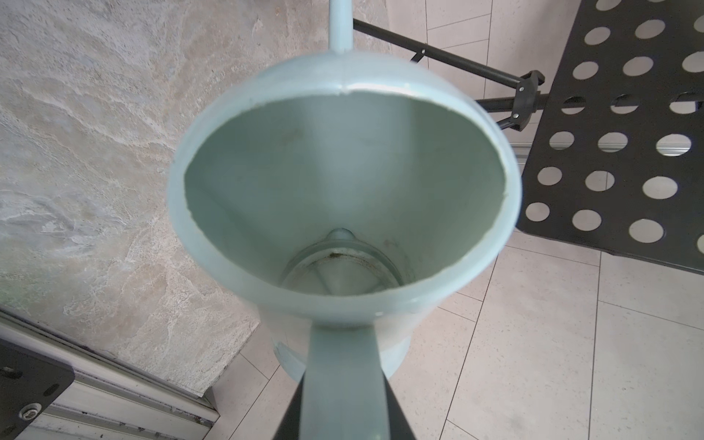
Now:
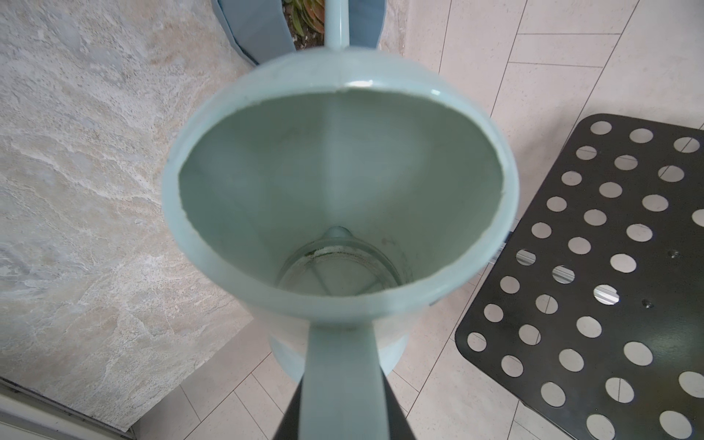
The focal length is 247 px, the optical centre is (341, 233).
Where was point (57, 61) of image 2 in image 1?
out of view
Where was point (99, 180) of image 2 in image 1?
[113, 125]
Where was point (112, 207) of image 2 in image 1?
[132, 155]
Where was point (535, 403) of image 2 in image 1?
[627, 248]
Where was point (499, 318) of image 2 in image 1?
[559, 180]
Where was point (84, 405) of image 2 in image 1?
[157, 369]
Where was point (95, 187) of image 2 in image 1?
[111, 133]
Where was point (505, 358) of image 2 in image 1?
[576, 216]
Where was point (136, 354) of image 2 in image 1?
[192, 314]
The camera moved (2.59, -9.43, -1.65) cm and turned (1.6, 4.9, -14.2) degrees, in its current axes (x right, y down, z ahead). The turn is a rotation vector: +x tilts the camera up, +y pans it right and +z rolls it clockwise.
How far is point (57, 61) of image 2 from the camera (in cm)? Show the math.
Same point in image 1: out of view, so can't triangulate
Depth by eye ≈ 19.3 cm
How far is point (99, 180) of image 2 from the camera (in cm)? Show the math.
Same point in image 1: (113, 125)
Lens distortion: small
Corrected for the turn = (113, 125) rotated by (-1.6, -4.9, 14.2) degrees = (111, 66)
Parallax in y = 66 - 180 = -114 px
Pixels from centre = 66 - 233 = -167 px
Depth = (focal length × move down - pixels from centre × move ahead) / parallax = (247 × (-9.43) - (-167) × (-1.65)) / (-114) = (-2329.21 - 275.55) / (-114) = -2604.76 / (-114) = 22.8 cm
